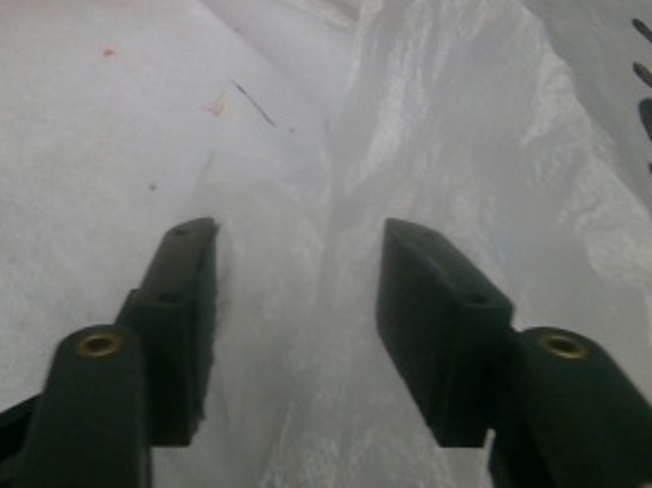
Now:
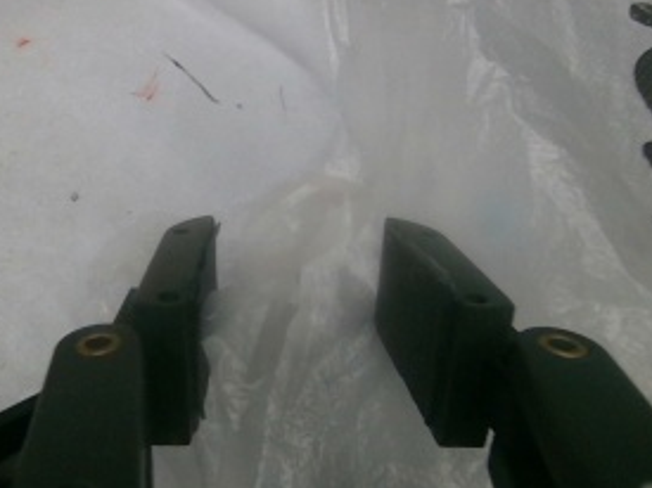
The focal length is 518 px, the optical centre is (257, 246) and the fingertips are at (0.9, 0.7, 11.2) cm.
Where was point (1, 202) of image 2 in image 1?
[89, 183]
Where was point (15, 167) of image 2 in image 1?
[101, 155]
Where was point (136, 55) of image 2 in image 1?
[206, 77]
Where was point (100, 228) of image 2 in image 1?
[174, 215]
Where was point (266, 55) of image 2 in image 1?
[315, 92]
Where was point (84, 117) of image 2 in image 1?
[161, 122]
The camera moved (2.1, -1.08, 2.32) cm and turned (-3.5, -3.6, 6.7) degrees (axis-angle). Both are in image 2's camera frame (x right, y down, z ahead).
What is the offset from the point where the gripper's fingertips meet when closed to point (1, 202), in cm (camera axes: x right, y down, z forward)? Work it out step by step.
Match in image 1: (89, 183)
Lens distortion: small
Without the rotation = (89, 183) rotated by (3.5, 3.6, -6.7) degrees = (115, 170)
Parallax in x = 115 - 1 = 114 px
Pixels from centre = 115 - 257 = -142 px
Depth = (focal length × move right - pixels from centre × move ahead) / parallax = (518 × 2.1 - (-142) × 2.32) / 114 = (1087.8 - (-329.44)) / 114 = 1417.24 / 114 = 12.4 cm
Right of the camera = (x - centre x) × depth / focal length = (1 - 257) × 12.4 / 518 = -6.1 cm
Down from the camera = (y - centre y) × depth / focal length = (202 - 246) × 12.4 / 518 = -1.1 cm
From the fingertips = (right, down, depth) - fingertips = (-6.1, -1.1, 12.4) - (0.9, 0.7, 11.2) = (-7.0, -1.8, 1.2) cm
Between the fingers? no
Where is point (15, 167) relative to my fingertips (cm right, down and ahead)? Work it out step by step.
Match in image 1: (101, 155)
Lens distortion: small
Without the rotation = (101, 155) rotated by (3.5, 3.6, -6.7) degrees = (123, 141)
Parallax in x = 123 - 15 = 108 px
Pixels from centre = 123 - 257 = -134 px
Depth = (focal length × move right - pixels from centre × move ahead) / parallax = (518 × 2.1 - (-134) × 2.32) / 108 = (1087.8 - (-310.88)) / 108 = 1398.68 / 108 = 13.0 cm
Right of the camera = (x - centre x) × depth / focal length = (15 - 257) × 13.0 / 518 = -6.1 cm
Down from the camera = (y - centre y) × depth / focal length = (167 - 246) × 13.0 / 518 = -2.0 cm
From the fingertips = (right, down, depth) - fingertips = (-6.1, -2.0, 13.0) - (0.9, 0.7, 11.2) = (-7.0, -2.7, 1.8) cm
Between the fingers? no
